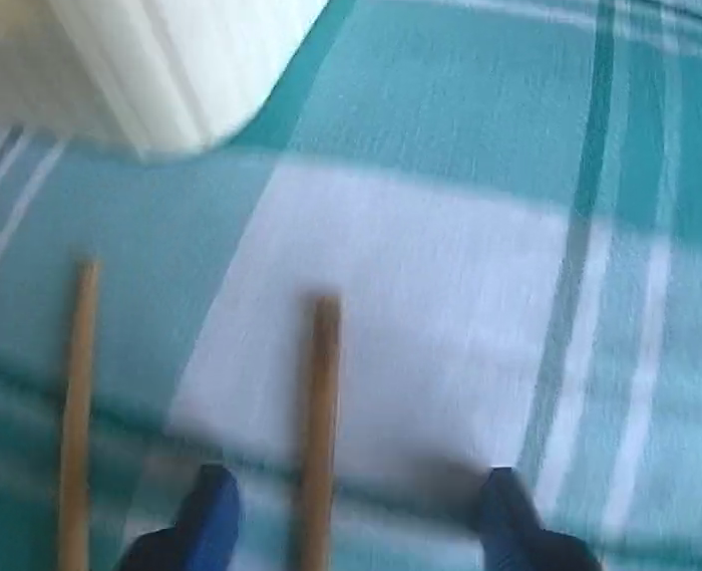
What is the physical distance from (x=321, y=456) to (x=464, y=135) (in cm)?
9.0

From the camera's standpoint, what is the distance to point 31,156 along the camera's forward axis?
0.555ft

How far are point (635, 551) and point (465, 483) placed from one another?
0.134 ft

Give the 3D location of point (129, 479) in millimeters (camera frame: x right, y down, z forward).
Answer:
(-50, 43, 128)

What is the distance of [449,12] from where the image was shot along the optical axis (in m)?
0.178

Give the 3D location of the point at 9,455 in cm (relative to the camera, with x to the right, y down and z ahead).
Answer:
(-8.5, 4.1, 13.2)

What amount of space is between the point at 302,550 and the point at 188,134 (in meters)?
0.104

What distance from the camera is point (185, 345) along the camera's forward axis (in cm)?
14.0

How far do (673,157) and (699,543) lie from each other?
0.332 feet

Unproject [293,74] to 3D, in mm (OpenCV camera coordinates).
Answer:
(-17, -61, 172)

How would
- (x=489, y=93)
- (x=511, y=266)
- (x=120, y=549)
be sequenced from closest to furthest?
(x=120, y=549)
(x=511, y=266)
(x=489, y=93)

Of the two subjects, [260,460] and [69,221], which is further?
[69,221]

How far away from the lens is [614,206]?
0.146 metres

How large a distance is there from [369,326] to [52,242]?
0.297 feet

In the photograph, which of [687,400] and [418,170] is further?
[418,170]

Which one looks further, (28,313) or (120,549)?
(28,313)

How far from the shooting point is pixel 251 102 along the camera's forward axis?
0.521ft

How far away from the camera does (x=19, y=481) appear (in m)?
0.129

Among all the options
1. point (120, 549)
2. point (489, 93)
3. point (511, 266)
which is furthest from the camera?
point (489, 93)

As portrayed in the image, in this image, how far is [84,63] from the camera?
12.8cm

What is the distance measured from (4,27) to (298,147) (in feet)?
0.273

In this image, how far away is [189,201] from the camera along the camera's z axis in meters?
0.157

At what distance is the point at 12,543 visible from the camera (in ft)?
0.403
